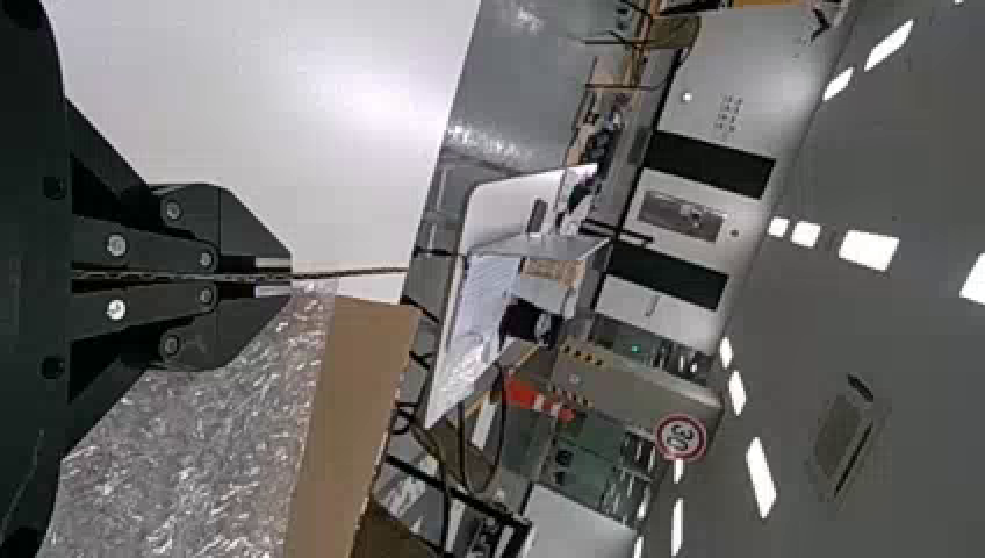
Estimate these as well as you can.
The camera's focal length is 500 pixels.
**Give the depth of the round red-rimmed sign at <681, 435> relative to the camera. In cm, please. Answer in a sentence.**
The distance from the camera to the round red-rimmed sign at <681, 435> is 457.7 centimeters.

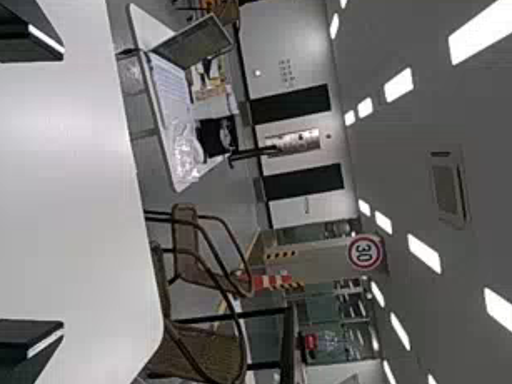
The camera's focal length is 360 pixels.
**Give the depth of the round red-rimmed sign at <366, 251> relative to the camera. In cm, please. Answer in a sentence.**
The distance from the camera to the round red-rimmed sign at <366, 251> is 466.9 centimeters.

